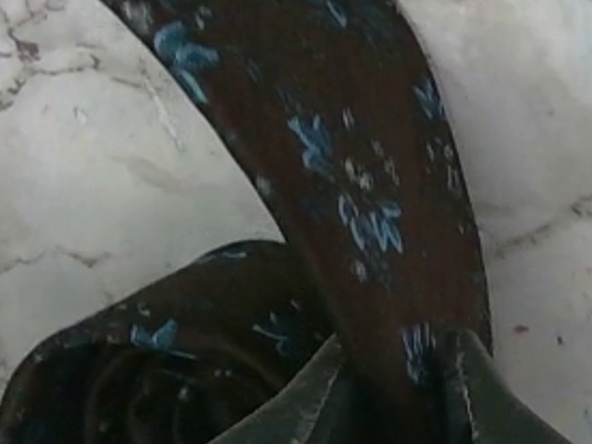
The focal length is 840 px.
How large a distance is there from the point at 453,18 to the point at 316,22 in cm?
4.4

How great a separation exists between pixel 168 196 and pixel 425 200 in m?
0.082

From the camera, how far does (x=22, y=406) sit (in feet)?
0.523

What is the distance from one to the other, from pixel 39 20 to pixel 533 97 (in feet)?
0.408

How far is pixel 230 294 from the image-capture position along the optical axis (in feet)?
0.550

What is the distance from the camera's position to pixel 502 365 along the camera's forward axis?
182 millimetres

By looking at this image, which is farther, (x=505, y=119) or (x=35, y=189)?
(x=35, y=189)

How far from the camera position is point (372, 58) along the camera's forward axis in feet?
0.508

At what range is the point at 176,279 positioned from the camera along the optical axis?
0.583 feet

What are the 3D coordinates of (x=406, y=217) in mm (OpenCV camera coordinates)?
(19, -1, 141)

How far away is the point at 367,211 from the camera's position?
0.433 feet

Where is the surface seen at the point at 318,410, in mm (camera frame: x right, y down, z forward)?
(3, 24, 106)

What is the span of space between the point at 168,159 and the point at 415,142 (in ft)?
0.251

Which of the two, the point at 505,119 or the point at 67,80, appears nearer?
the point at 505,119

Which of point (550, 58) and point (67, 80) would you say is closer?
point (550, 58)

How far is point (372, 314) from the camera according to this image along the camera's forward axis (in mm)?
124

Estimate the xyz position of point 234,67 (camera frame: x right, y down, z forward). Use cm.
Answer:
(-0.8, -2.2, 12.2)

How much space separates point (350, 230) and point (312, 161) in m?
0.012

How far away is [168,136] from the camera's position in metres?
0.210

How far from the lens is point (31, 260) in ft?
0.763

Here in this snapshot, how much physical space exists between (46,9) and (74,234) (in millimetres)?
56
